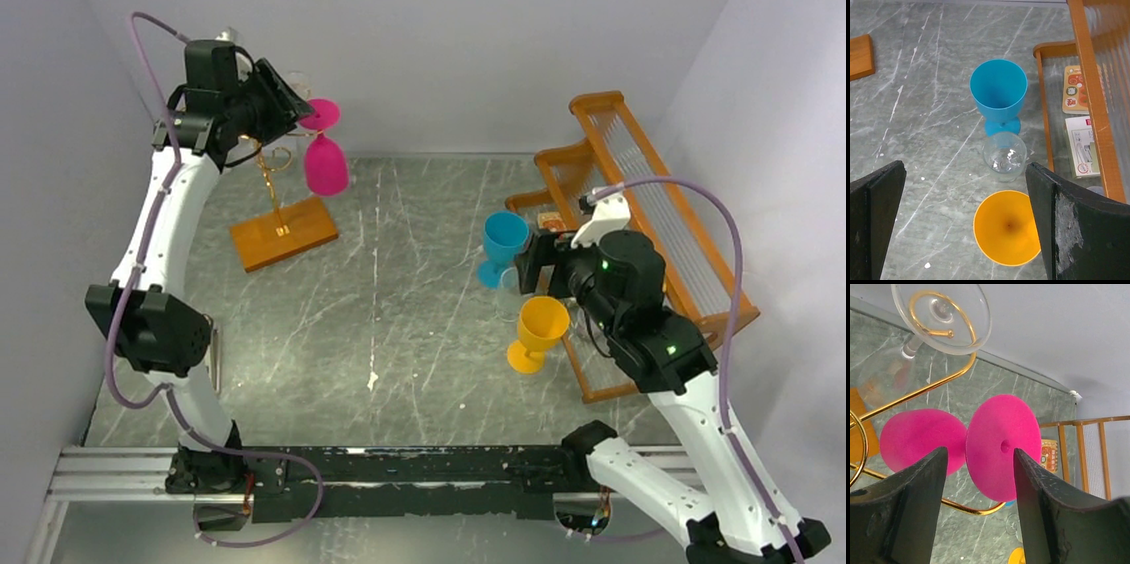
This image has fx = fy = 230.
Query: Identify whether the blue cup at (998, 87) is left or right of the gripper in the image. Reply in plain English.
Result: The blue cup at (998, 87)? right.
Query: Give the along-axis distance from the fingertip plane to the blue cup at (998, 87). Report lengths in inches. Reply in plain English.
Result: 9 inches along the approach axis.
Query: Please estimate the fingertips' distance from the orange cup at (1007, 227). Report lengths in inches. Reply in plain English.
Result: Close to 10 inches.
